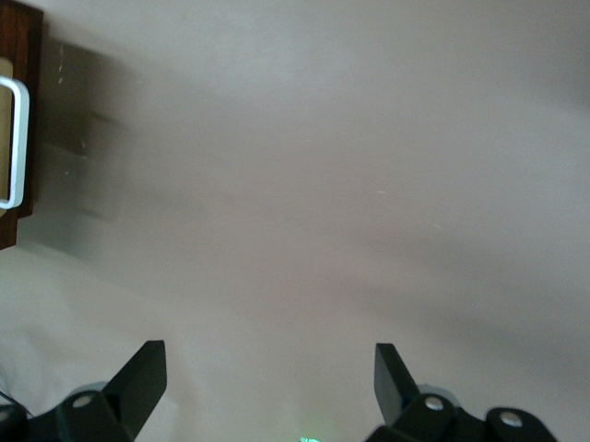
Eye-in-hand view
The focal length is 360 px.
Q: If you stretched a string from the handle at x=15, y=142 straight to point x=369, y=238, how long would it be? (Unit: inches) Tell me briefly.
A: The distance is about 19.2 in.
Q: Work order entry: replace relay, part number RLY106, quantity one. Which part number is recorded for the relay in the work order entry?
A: RLY106
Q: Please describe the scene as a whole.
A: A smooth, pale grey surface fills most of the view, with soft shadows across it. Part of a dark brown wooden object with a white or silver handle enters from the upper left. Two black gripper fingers reach in from the bottom, apart from each other and holding nothing visible between them.
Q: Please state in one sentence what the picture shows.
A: The picture shows a plain, pale surface with two black gripper fingers at the bottom edge and part of a dark brown wooden object with a light-coloured handle at the left edge.
Q: checking depth order, point x=88, y=136 or the handle at x=15, y=142 nearer the camera? Tell me briefly.
A: the handle at x=15, y=142
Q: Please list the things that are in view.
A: Gripper fingers, wooden object, handle, pale surface
